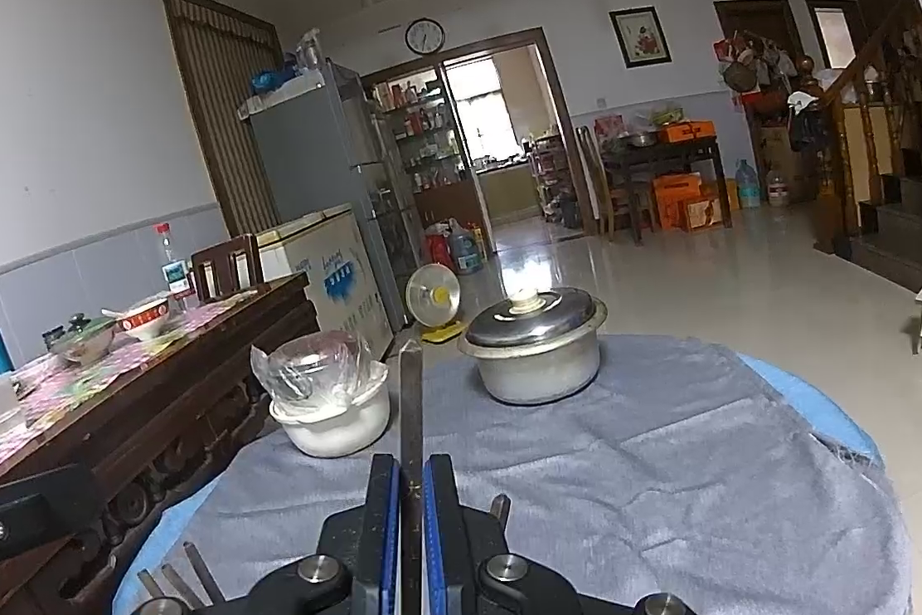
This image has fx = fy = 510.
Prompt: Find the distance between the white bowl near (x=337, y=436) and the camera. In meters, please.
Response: 0.692 m

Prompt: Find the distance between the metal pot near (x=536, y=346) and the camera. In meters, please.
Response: 0.644 m

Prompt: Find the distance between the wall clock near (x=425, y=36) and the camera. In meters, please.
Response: 4.274 m

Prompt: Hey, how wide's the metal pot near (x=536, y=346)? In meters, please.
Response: 0.171 m

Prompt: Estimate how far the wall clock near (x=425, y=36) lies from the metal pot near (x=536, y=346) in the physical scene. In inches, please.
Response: 182.1 in

